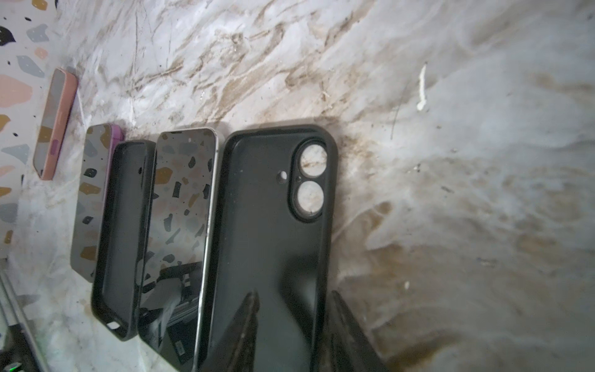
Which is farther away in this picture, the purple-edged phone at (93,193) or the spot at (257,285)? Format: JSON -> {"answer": "purple-edged phone at (93,193)"}
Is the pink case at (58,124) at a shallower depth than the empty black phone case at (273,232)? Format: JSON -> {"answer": false}
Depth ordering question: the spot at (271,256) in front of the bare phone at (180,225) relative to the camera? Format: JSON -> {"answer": true}
